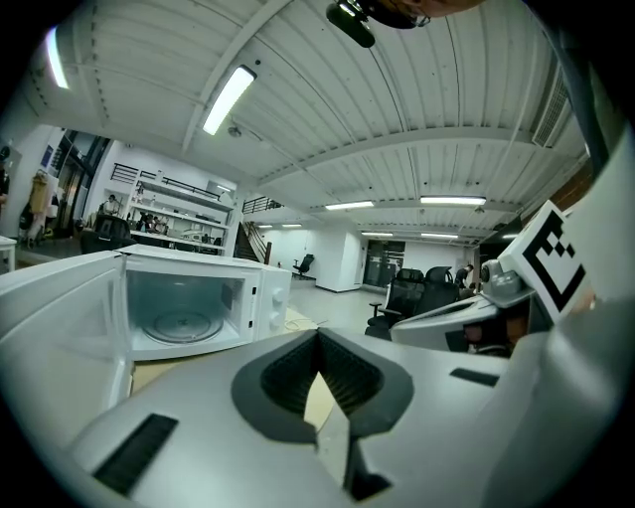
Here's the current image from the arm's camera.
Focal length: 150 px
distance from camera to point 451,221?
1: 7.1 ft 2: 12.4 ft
2
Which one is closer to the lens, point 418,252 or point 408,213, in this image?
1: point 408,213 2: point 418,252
1
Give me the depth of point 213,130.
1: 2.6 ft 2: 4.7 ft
2
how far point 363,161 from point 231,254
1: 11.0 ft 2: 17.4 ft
1
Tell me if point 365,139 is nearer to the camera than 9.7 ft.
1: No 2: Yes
2
